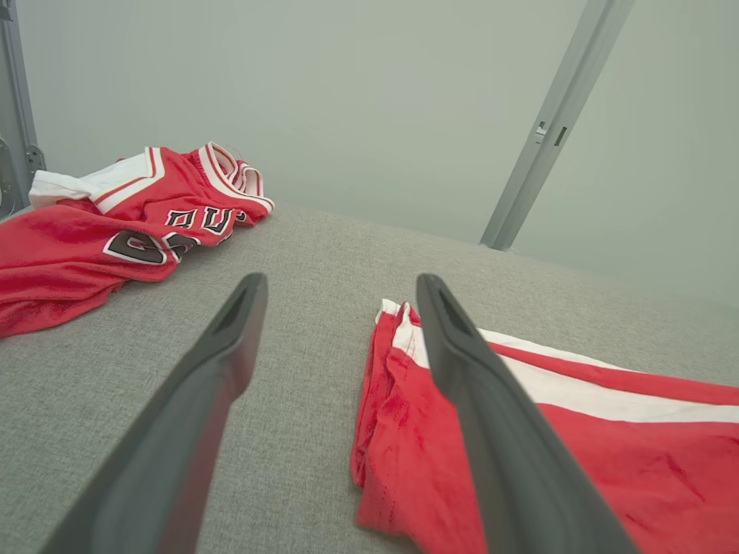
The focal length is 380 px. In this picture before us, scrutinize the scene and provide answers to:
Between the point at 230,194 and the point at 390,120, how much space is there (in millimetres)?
399

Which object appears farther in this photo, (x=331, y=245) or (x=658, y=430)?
(x=331, y=245)

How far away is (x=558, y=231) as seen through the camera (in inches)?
32.17

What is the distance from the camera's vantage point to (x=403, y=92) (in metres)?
0.659

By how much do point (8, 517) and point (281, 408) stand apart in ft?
0.434

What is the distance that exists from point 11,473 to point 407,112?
2.267ft

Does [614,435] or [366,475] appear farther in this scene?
[614,435]

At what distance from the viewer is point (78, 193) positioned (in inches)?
10.60

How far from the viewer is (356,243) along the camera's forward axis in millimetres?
405

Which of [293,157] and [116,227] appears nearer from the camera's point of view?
[116,227]

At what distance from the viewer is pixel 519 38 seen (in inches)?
24.34

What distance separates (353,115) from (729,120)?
669mm

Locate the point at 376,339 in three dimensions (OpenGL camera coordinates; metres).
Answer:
(0.004, -0.045, -0.273)

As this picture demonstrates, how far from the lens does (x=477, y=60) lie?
63.3 cm

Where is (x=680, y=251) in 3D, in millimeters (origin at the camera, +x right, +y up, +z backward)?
(651, 55, -841)

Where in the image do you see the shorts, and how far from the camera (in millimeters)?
(607, 462), 219 millimeters

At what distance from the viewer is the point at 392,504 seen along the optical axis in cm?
17.9

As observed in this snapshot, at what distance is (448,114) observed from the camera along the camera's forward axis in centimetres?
68.0
